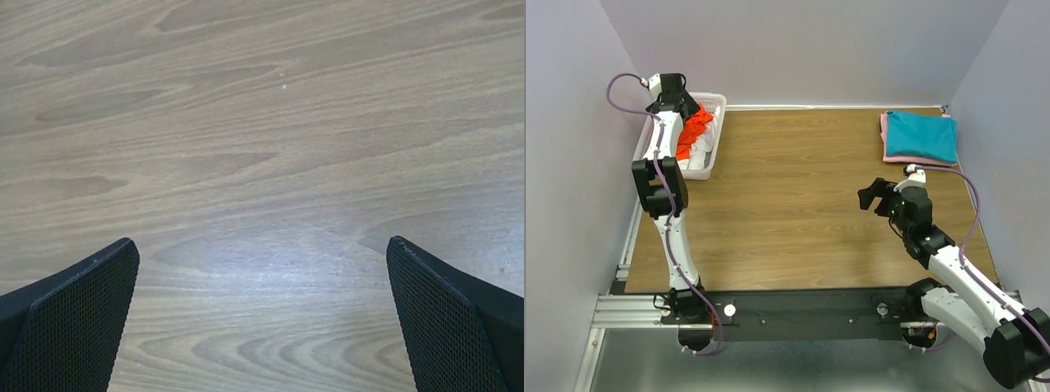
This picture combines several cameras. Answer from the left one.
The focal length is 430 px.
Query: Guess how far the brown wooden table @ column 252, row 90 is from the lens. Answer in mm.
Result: It's 334 millimetres away.
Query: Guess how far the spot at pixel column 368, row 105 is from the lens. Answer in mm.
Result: It's 291 millimetres away.
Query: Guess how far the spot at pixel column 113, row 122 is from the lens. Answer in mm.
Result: It's 388 millimetres away.
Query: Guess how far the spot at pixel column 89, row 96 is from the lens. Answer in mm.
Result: It's 411 millimetres away.
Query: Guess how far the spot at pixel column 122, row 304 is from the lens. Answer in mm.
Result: It's 137 millimetres away.
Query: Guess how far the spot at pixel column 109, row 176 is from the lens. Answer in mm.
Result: It's 372 millimetres away.
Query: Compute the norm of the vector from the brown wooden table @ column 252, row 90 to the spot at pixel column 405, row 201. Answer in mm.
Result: The distance is about 147 millimetres.
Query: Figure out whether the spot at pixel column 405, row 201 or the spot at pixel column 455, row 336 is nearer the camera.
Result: It's the spot at pixel column 455, row 336.
